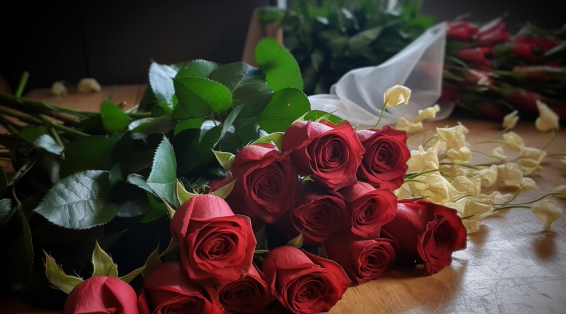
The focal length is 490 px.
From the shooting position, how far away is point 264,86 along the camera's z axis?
521 mm

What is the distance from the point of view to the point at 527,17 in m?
1.76

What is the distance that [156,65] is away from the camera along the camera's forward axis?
69 centimetres

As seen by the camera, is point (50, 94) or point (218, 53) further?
point (218, 53)

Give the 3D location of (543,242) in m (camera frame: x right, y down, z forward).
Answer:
(0.29, 0.10, 0.56)

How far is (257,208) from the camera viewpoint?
41 centimetres

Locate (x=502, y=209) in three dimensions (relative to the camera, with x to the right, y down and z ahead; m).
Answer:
(0.29, 0.07, 0.65)

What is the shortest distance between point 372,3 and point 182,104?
1.08 meters

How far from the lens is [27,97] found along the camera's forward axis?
162 centimetres

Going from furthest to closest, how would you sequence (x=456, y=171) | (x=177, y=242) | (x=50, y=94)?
1. (x=50, y=94)
2. (x=456, y=171)
3. (x=177, y=242)

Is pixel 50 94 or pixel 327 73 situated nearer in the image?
pixel 327 73

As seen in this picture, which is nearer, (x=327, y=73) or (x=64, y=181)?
(x=64, y=181)

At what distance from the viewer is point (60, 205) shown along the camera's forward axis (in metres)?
0.41

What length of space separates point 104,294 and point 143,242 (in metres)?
0.12

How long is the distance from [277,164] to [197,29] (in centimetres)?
169

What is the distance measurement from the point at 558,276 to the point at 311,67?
89cm

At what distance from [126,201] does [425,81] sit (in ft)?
2.68

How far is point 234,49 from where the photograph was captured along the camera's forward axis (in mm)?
2061

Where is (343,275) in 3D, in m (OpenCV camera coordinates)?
(0.05, 0.10, 0.41)

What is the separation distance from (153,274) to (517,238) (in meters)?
0.41

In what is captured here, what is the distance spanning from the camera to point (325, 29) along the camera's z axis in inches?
54.8

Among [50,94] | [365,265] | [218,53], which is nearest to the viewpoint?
[365,265]

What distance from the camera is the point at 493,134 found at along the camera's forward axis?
104 cm
